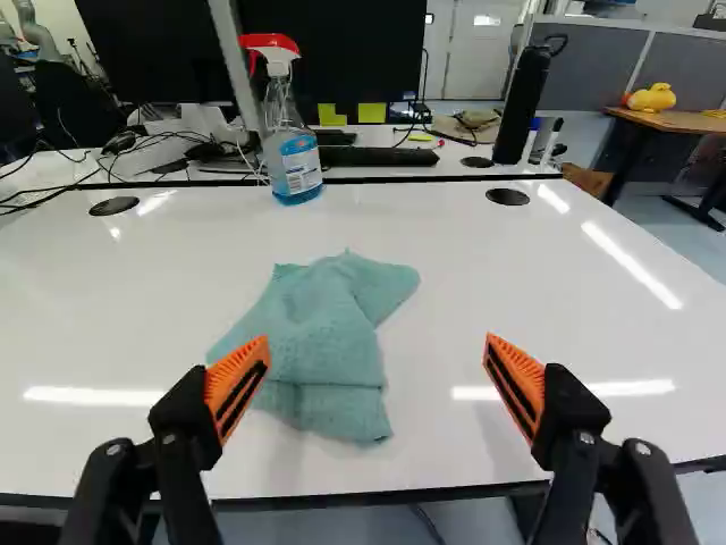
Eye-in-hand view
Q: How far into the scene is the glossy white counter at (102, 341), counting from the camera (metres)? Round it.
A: Maybe 0.27 m.
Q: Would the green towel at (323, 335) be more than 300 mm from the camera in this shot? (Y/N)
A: N
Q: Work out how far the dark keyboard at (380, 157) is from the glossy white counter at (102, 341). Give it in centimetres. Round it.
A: Around 66 cm.
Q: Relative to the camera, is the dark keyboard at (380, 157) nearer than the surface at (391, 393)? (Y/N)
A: N
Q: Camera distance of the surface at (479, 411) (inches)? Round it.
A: It's 9 in away.
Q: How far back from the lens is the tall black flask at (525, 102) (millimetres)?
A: I'd say 646 mm.
